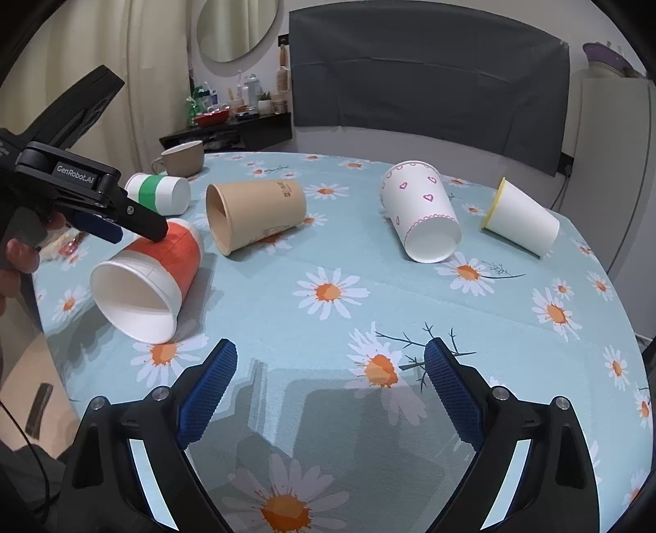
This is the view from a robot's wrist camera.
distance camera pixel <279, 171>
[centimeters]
43.9 cm.
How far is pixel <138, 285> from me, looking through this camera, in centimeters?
13.9 cm.
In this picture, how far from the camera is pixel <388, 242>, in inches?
9.8 in.
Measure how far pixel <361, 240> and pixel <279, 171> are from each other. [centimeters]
27.3 cm.
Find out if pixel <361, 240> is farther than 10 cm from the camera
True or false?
True.
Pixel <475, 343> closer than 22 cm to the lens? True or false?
True.
